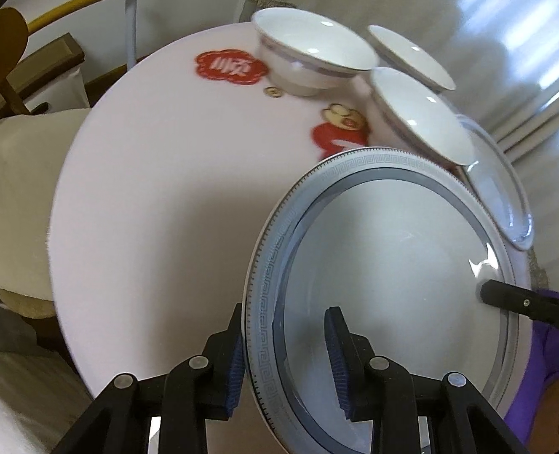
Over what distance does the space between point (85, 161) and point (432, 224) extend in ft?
0.843

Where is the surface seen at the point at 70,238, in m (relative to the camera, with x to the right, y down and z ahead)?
(-0.147, 0.004, 0.146)

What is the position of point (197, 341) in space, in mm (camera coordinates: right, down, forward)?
(-50, 69, 148)

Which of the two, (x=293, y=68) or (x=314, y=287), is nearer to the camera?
(x=314, y=287)

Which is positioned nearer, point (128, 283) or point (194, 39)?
point (128, 283)

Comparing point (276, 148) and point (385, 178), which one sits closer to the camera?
point (385, 178)

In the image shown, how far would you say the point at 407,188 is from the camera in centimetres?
14.0

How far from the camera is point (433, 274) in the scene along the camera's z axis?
5.67 inches

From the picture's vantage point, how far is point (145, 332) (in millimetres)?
141

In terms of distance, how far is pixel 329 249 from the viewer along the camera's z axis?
127mm

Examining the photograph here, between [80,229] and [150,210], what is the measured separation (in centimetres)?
5.6

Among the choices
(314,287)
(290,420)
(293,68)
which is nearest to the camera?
(290,420)

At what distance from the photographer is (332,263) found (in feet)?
0.418

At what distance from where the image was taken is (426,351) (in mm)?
129

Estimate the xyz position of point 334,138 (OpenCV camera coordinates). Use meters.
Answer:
(0.053, -0.086, 0.248)

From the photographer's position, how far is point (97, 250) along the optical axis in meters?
0.150

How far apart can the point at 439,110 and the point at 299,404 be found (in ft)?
1.004

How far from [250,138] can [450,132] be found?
0.688 feet

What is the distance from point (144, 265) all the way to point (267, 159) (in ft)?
0.418

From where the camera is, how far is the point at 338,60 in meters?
0.253

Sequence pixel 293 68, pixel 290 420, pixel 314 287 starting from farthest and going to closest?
pixel 293 68 → pixel 314 287 → pixel 290 420

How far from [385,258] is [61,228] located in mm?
217

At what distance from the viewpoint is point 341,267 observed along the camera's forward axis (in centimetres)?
12.9
